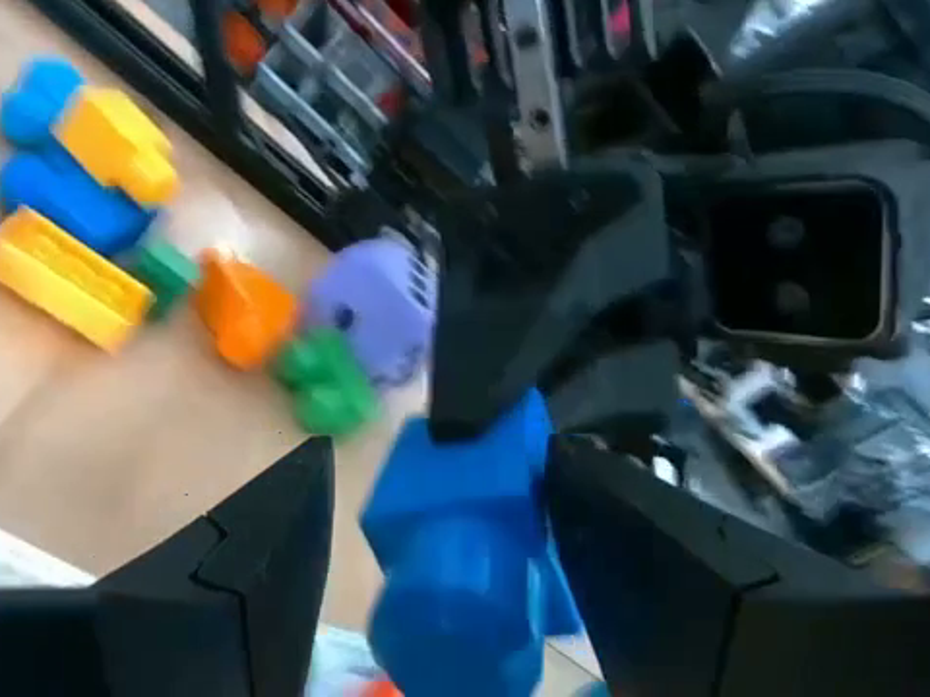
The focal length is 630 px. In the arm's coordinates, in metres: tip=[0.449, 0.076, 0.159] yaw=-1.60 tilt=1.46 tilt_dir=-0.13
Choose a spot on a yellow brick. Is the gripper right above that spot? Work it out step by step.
Yellow brick: pixel (31, 258)
Going straight down, the gripper lands: below the picture
Gap right in the picture ≈ -0.101 m
Gap up in the picture ≈ 0.161 m
Picture right, in the arm's axes = (cos(yaw), sin(yaw)) = (cos(-1.60), sin(-1.60)) = (-0.029, -1.000)
Picture up, in the arm's axes = (-sin(yaw), cos(yaw)) = (1.000, -0.029)
Move = gap right · picture right + gap up · picture up = -0.101 · (-0.029, -1.000) + 0.161 · (1.000, -0.029) = (0.164, 0.096) m
New position = tip + move = (0.449, 0.076) + (0.164, 0.096) = (0.613, 0.172) m
Distance to move = √(0.164² + 0.096²) = 0.190 m
Lined up (within 0.02 m)? 0.190 ≥ 0.02, so no
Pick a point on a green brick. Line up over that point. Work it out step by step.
Green brick: pixel (165, 270)
Going straight down, the gripper lands: below the picture
Gap right in the picture ≈ -0.055 m
Gap up in the picture ≈ 0.204 m
Picture right, in the arm's axes = (cos(yaw), sin(yaw)) = (cos(-1.60), sin(-1.60)) = (-0.029, -1.000)
Picture up, in the arm's axes = (-sin(yaw), cos(yaw)) = (1.000, -0.029)
Move = gap right · picture right + gap up · picture up = -0.055 · (-0.029, -1.000) + 0.204 · (1.000, -0.029) = (0.206, 0.049) m
New position = tip + move = (0.449, 0.076) + (0.206, 0.049) = (0.655, 0.125) m
Distance to move = √(0.206² + 0.049²) = 0.212 m
Lined up already (within 0.02 m)? 0.212 ≥ 0.02, so no
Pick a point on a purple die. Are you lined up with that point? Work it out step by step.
Purple die: pixel (376, 287)
Going straight down, the gripper lands: below the picture
Gap right in the picture ≈ 0.049 m
Gap up in the picture ≈ 0.272 m
Picture right, in the arm's axes = (cos(yaw), sin(yaw)) = (cos(-1.60), sin(-1.60)) = (-0.029, -1.000)
Picture up, in the arm's axes = (-sin(yaw), cos(yaw)) = (1.000, -0.029)
Move = gap right · picture right + gap up · picture up = 0.049 · (-0.029, -1.000) + 0.272 · (1.000, -0.029) = (0.271, -0.057) m
New position = tip + move = (0.449, 0.076) + (0.271, -0.057) = (0.720, 0.019) m
Distance to move = √(0.271² + (-0.057)²) = 0.277 m
Lined up (within 0.02 m)? 0.277 ≥ 0.02, so no
